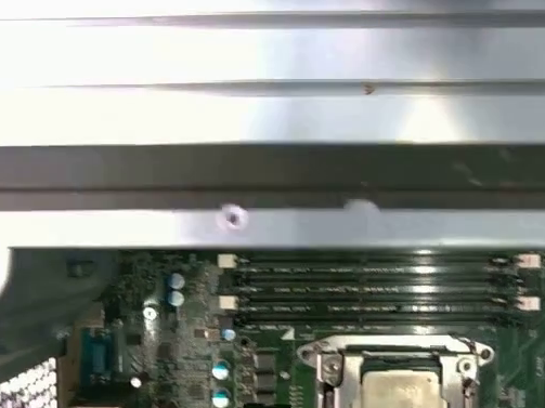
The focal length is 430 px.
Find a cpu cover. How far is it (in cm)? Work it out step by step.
Position in the image: (339, 395)
Edge pixels: (319, 405), (476, 405)
Span in the image = 476 - 319 = 157 px
Real span: about 8.0 cm
Depth = focal length * real span / span in the image = 430 * 8.0 / 157 = 21.9 cm
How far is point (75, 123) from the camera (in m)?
0.244
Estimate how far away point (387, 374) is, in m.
0.218
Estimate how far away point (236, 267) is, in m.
0.214
